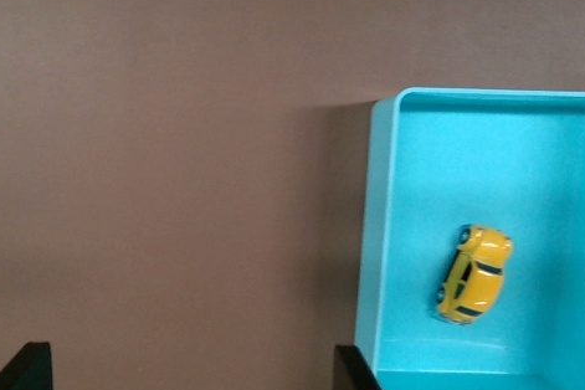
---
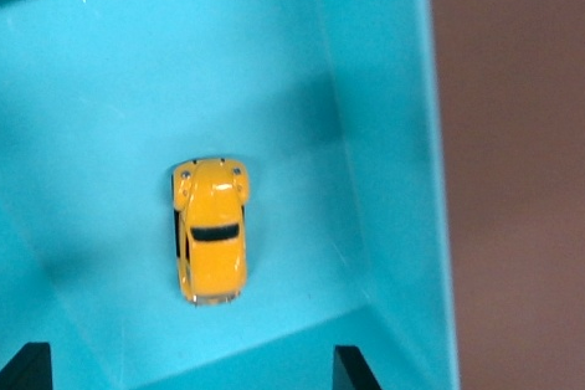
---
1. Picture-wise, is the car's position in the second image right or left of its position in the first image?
left
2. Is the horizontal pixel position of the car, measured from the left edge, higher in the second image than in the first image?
no
